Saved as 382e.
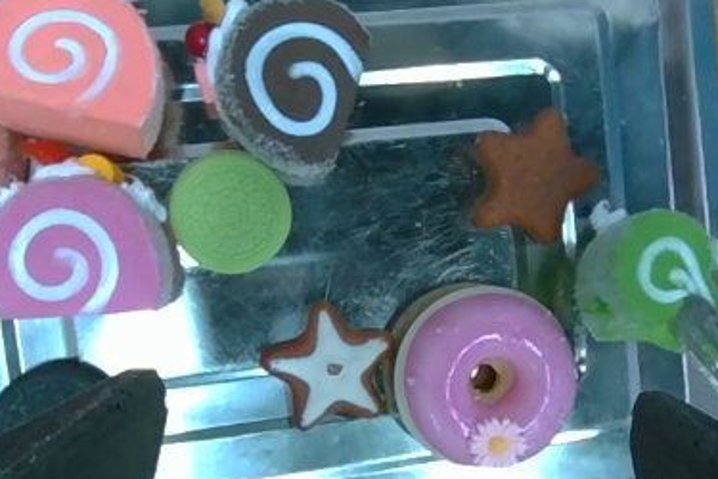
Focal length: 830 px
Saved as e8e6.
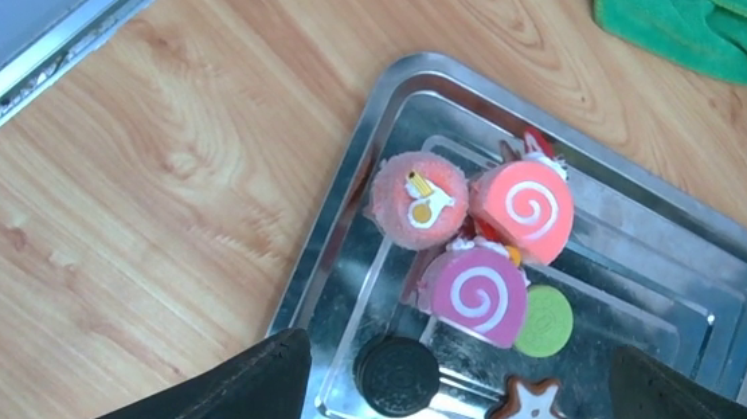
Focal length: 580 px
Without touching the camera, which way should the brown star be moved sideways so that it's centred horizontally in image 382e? Left
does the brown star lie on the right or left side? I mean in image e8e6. Right
